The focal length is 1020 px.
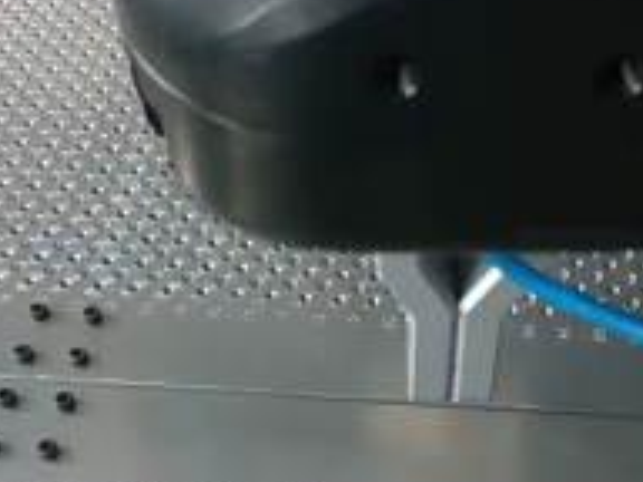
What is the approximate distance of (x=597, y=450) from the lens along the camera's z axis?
0.51 m

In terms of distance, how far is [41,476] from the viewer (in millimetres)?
508

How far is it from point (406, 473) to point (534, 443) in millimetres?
69

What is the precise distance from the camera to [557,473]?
50.1 centimetres

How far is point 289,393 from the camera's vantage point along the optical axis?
1.774 ft

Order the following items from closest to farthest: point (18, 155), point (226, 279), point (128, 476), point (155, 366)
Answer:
point (128, 476), point (155, 366), point (226, 279), point (18, 155)

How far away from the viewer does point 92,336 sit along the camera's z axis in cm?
57.2

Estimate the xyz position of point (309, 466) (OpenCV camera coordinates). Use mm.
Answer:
(-6, 114, 508)

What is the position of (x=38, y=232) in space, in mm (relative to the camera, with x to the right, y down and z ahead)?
(-171, -4, 631)

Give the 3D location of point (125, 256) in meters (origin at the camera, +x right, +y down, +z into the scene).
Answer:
(-0.117, 0.009, 0.616)

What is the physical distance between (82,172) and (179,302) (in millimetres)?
134

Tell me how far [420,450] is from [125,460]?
0.15m

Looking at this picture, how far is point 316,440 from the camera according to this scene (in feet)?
1.70

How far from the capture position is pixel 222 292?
1.948 ft

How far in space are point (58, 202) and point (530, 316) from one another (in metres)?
0.30

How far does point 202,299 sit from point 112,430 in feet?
0.32

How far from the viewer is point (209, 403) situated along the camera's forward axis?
1.764 ft

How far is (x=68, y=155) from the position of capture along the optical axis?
2.237 ft

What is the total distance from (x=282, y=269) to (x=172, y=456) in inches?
5.56

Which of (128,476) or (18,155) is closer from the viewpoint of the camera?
(128,476)

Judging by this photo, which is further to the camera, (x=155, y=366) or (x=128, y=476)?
(x=155, y=366)

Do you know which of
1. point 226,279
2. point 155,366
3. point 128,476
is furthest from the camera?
point 226,279
